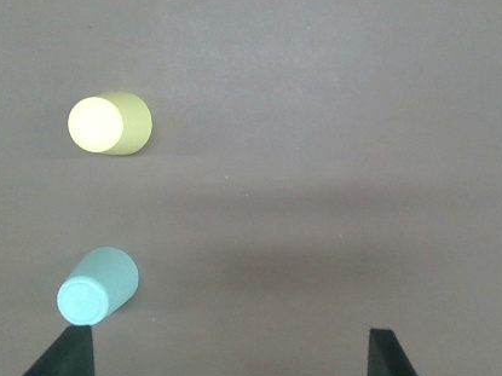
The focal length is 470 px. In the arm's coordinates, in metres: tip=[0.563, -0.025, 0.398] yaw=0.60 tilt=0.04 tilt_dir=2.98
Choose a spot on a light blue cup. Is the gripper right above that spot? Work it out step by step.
Light blue cup: at (107, 278)
Spot straight below the gripper: (264, 188)
Gap right in the image ≈ -0.174 m
Gap up in the image ≈ -0.092 m
Image right, in the arm's axes = (cos(yaw), sin(yaw)) = (cos(0.60), sin(0.60)) = (0.825, 0.565)
Image up, in the arm's axes = (-sin(yaw), cos(yaw)) = (-0.565, 0.825)
Move = gap right × image right + gap up × image up = -0.174 × (0.825, 0.565) + (-0.092) × (-0.565, 0.825) = (-0.092, -0.174) m
Goal = tip + move = (0.563, -0.025) + (-0.092, -0.174) = (0.471, -0.199) m
Length of the move = √((-0.092)² + (-0.174)²) = 0.197 m
Lined up (within 0.02 m)? 0.197 ≥ 0.02, so no
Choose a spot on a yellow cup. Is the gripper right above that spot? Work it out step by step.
Yellow cup: at (111, 123)
Spot straight below the gripper: (264, 188)
Gap right in the image ≈ -0.152 m
Gap up in the image ≈ 0.079 m
Image right, in the arm's axes = (cos(yaw), sin(yaw)) = (cos(0.60), sin(0.60)) = (0.825, 0.565)
Image up, in the arm's axes = (-sin(yaw), cos(yaw)) = (-0.565, 0.825)
Move = gap right × image right + gap up × image up = -0.152 × (0.825, 0.565) + 0.079 × (-0.565, 0.825) = (-0.170, -0.021) m
Goal = tip + move = (0.563, -0.025) + (-0.170, -0.021) = (0.393, -0.046) m
Length of the move = √((-0.170)² + (-0.021)²) = 0.171 m
Lined up (within 0.02 m)? 0.171 ≥ 0.02, so no
